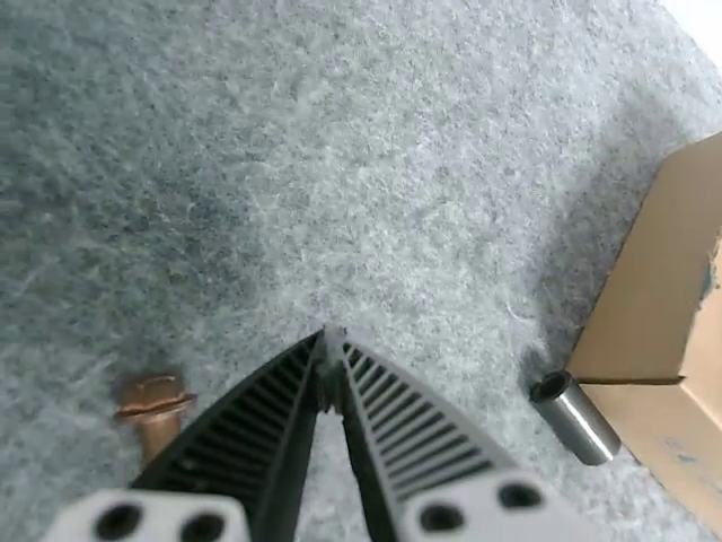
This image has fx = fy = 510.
Between the dark metal sleeve at [575, 419] and the copper bolt at [152, 404], the nearer to the camera turns out to be the copper bolt.
A gripper closing on the dark metal sleeve at [575, 419] needs an opening of about two centimetres.
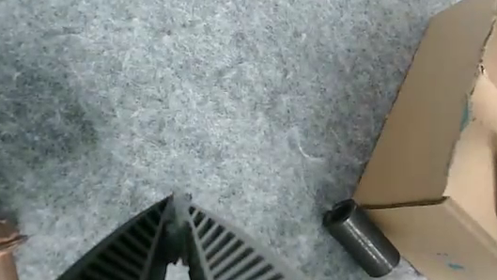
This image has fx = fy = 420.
A gripper closing on the black sleeve at [361, 239] needs an opening of about two centimetres.
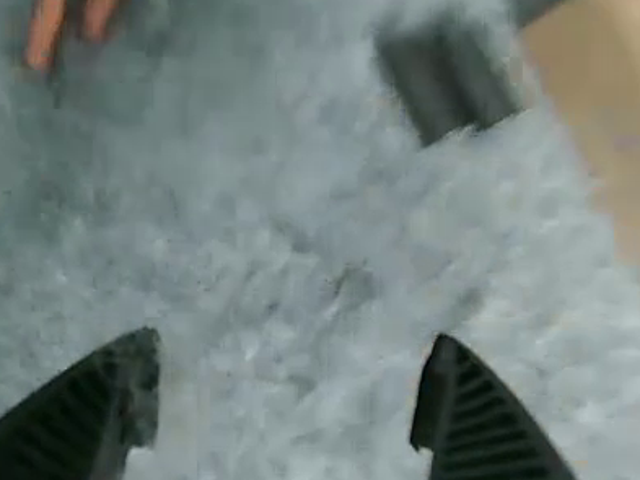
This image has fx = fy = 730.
A gripper closing on the dark sleeves at [445, 74] needs an opening of about three centimetres.
